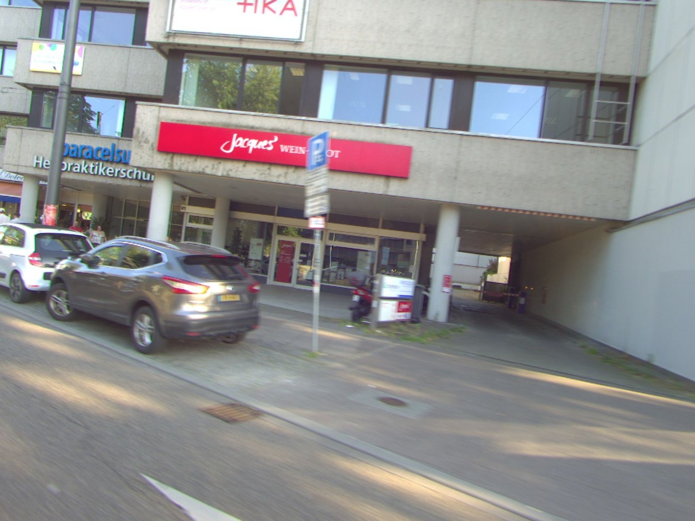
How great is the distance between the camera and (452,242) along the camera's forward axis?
516 inches

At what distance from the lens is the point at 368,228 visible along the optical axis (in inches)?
741

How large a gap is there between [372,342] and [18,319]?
20.7 ft

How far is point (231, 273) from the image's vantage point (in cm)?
660

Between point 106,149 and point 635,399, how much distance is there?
813 inches

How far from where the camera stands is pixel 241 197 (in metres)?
17.8

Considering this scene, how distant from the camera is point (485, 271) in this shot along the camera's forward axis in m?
65.8

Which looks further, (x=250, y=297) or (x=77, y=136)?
(x=77, y=136)

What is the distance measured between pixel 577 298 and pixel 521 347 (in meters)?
5.79

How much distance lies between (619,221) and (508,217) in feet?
10.1

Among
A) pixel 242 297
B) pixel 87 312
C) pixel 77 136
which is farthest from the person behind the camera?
pixel 77 136

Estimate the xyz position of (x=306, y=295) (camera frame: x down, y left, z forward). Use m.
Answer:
(1.31, 1.60, 16.82)

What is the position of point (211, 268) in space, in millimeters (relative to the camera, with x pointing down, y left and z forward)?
(120, 2200, 6959)

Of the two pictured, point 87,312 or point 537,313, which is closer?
point 87,312

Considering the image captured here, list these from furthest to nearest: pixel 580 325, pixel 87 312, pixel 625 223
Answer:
pixel 580 325 > pixel 625 223 > pixel 87 312

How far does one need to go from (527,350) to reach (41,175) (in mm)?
21146

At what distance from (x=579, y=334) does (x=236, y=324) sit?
12.1 metres

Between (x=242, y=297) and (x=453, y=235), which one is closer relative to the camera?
(x=242, y=297)

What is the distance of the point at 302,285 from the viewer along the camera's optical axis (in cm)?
1924

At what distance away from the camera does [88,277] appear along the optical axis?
698 cm

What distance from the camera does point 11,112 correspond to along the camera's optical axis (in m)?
25.1

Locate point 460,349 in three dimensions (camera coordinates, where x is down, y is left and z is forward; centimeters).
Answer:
(184, -242, 912)

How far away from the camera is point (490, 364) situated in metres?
8.01
